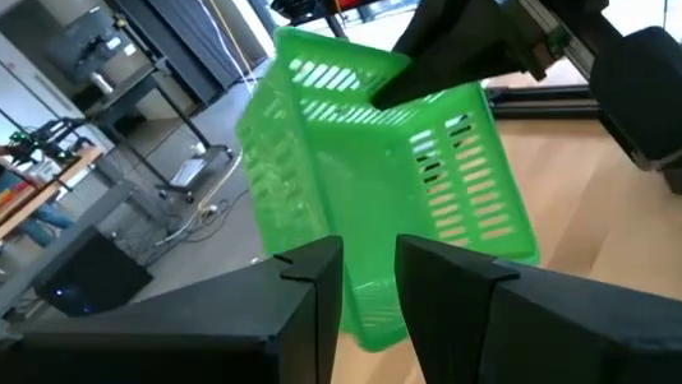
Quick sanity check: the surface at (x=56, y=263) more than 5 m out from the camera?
no
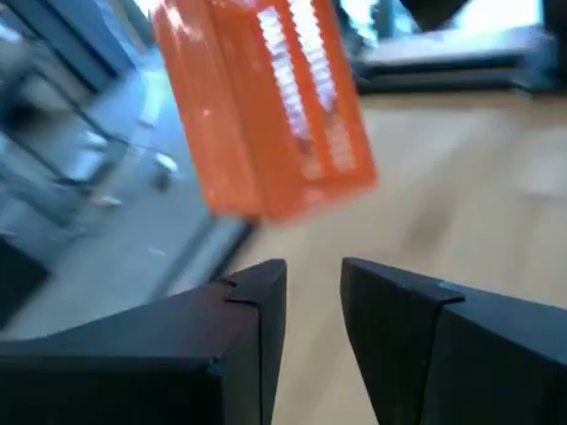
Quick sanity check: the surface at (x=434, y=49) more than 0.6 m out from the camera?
yes
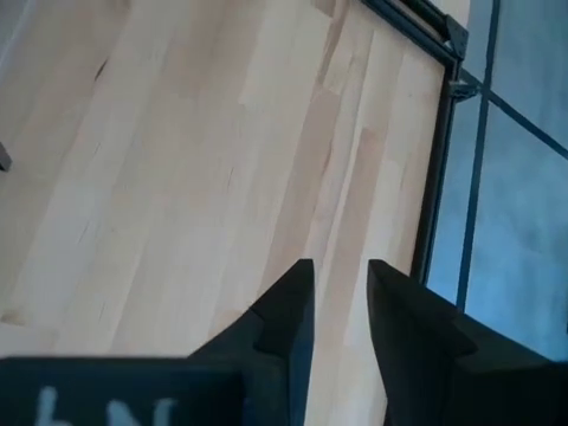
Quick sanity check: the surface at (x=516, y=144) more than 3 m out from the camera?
no
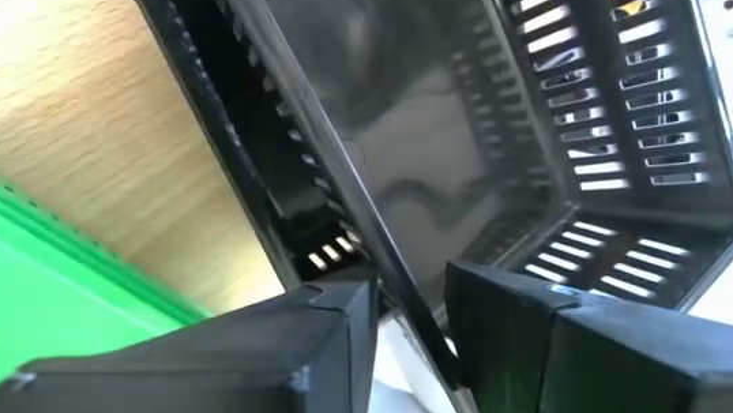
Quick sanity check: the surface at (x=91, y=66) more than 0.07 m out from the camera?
yes
